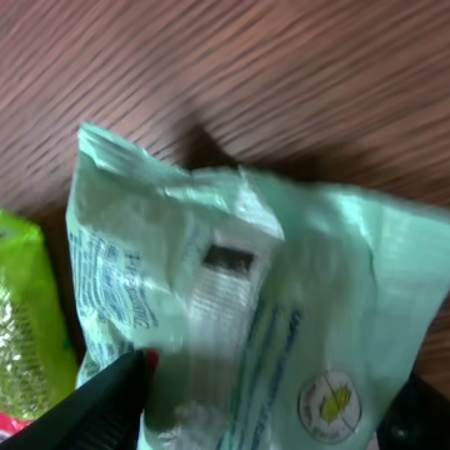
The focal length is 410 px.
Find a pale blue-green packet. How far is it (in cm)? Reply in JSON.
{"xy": [258, 274], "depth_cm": 7.9}
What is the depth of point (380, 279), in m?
0.083
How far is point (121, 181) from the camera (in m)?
0.090
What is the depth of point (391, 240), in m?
0.083
